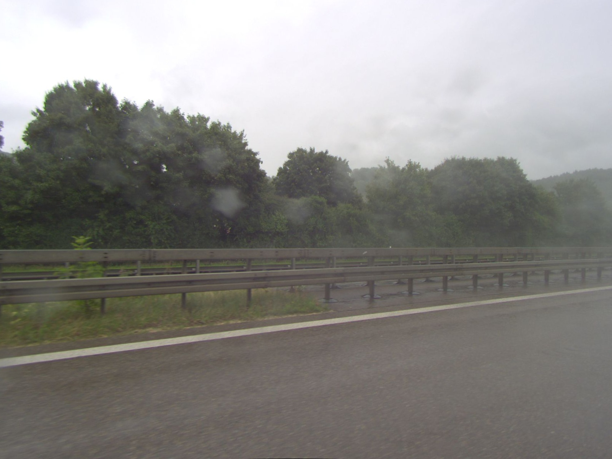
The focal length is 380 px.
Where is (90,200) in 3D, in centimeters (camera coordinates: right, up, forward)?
(-1521, 199, 2610)

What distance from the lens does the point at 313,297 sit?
7.57 meters

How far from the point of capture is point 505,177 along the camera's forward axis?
165 feet

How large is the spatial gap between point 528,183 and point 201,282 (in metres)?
54.8

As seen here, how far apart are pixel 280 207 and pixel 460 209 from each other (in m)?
25.3

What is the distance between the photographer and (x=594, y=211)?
63.3 metres

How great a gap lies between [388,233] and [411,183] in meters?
6.19

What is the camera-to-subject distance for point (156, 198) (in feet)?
93.5

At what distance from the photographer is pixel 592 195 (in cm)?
6323

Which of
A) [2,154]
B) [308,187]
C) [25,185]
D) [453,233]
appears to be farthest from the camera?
[308,187]

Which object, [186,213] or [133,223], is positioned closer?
[133,223]

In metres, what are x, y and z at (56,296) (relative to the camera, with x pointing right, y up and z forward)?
(-3.66, -0.94, 5.42)

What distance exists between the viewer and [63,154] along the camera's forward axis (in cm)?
2531

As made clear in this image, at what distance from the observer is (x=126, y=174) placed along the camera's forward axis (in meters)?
26.4

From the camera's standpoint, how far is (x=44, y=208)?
2474 cm

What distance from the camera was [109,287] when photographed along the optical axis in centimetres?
577

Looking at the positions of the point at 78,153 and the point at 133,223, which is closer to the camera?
the point at 78,153

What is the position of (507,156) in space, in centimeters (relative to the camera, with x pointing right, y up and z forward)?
(2766, 967, 5290)

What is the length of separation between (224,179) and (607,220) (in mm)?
70894

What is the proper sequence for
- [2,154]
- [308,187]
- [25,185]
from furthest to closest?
[308,187]
[2,154]
[25,185]

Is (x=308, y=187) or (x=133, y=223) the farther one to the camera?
(x=308, y=187)

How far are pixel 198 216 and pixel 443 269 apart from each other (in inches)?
925

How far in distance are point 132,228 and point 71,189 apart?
183 inches
